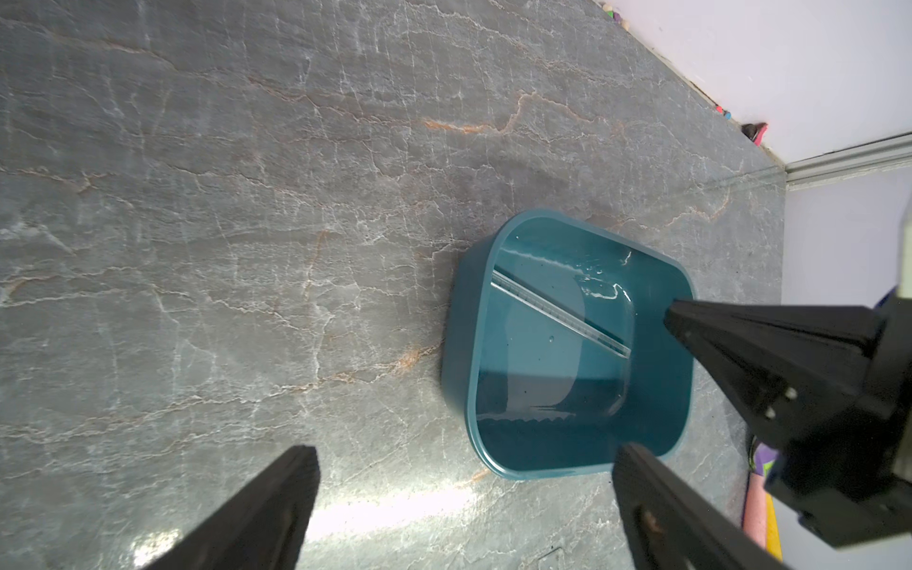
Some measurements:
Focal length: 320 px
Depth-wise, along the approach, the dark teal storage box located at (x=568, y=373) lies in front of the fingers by 17.6 centimetres.
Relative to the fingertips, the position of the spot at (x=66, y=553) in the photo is lower.
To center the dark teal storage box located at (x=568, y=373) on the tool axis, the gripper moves 10.6 centimetres to the right and 12.6 centimetres down.
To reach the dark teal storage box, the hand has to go right.
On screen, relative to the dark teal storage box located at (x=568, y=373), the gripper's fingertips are lower.
